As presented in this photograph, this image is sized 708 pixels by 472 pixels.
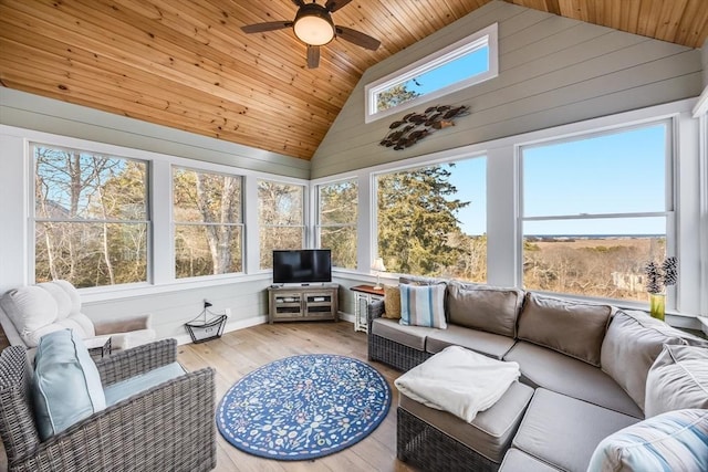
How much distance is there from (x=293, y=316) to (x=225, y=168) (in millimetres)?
2554

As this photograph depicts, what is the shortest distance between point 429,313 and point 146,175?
3862 millimetres

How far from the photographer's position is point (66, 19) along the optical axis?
2461 mm

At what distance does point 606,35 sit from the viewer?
7.95 feet

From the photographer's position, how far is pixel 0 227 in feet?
8.50

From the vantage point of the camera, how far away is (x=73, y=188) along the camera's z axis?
121 inches

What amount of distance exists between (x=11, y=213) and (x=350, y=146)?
3988mm

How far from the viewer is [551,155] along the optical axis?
9.21 feet

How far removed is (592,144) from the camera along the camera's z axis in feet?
8.50

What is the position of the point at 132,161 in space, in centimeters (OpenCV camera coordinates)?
(-277, -93, 346)

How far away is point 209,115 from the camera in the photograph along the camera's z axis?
12.5ft

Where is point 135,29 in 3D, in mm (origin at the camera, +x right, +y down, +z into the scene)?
(-2146, -2032, 2725)

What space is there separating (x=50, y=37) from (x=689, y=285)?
578 centimetres

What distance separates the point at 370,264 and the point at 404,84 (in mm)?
2703

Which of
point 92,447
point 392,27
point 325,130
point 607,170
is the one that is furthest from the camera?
point 325,130

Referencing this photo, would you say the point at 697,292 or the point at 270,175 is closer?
the point at 697,292

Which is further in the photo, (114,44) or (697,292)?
(114,44)

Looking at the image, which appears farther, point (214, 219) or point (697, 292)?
point (214, 219)

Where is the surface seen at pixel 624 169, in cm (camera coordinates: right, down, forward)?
(240, -59, 246)

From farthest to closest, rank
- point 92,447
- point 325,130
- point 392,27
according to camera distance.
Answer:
1. point 325,130
2. point 392,27
3. point 92,447

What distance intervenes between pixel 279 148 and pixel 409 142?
90.8 inches

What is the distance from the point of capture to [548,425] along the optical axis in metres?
1.41

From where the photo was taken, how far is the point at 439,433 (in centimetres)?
159
